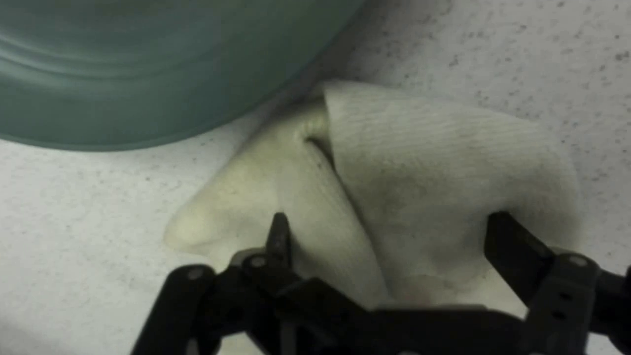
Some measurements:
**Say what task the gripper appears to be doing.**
The gripper seems to be reaching for or handling a crumpled piece of fabric.

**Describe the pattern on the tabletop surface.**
The pale surface is covered in small dark speckles.

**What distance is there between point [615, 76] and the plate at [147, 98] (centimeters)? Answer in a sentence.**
In the real scene, point [615, 76] and the plate at [147, 98] are separated by 16.6 centimetres, point to point.

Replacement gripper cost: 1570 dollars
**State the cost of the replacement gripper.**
1570 dollars

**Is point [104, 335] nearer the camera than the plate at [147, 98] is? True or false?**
false

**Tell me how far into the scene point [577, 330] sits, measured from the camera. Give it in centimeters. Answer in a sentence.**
Point [577, 330] sits 8.0 centimetres from the camera.

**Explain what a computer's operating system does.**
An operating system manages the computer's hardware and lets other programs run on it.

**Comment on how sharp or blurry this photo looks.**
The photo is somewhat soft and grainy, without much crisp detail.

